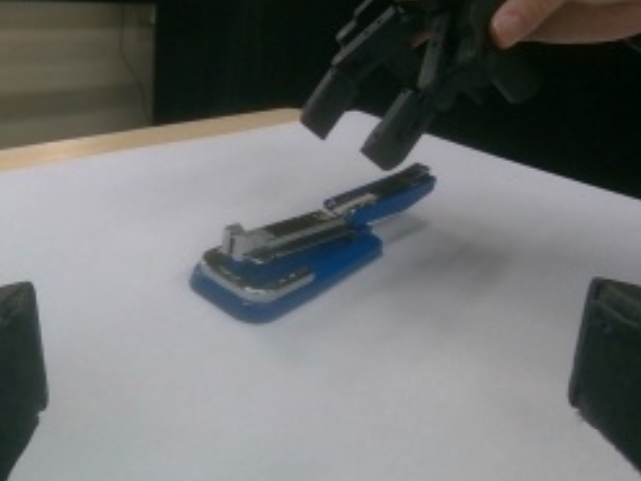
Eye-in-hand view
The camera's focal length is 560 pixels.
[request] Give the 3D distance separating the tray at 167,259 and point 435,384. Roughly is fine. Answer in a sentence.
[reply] I can't tell, because I don't see any tray.
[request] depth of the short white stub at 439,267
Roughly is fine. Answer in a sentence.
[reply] I don't see any short white stub in this image.
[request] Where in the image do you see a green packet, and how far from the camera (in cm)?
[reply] I don't see the green packet anywhere in the frame.
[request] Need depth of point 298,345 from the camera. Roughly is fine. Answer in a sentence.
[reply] It's about 28 centimeters away.
